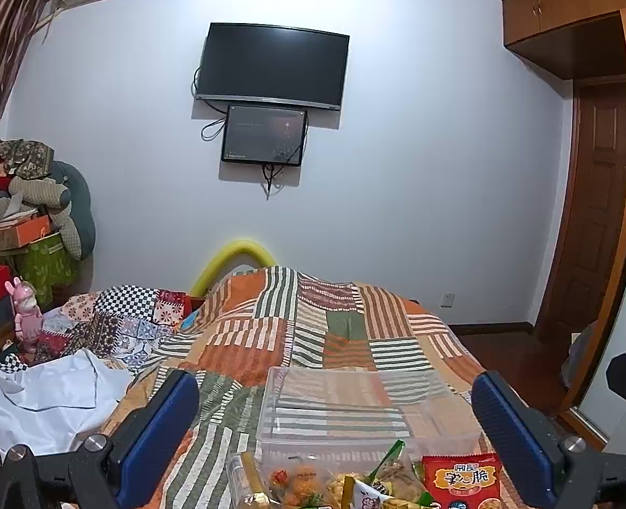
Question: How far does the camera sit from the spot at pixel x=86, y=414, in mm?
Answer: 512 mm

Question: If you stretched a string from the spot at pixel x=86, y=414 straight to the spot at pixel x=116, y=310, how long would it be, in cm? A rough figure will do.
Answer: 53 cm

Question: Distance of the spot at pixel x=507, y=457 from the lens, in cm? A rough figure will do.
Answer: 7 cm

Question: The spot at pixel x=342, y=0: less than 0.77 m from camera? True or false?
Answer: False

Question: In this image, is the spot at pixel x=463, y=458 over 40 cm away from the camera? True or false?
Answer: False

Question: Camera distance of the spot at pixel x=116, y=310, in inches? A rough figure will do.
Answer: 39 in

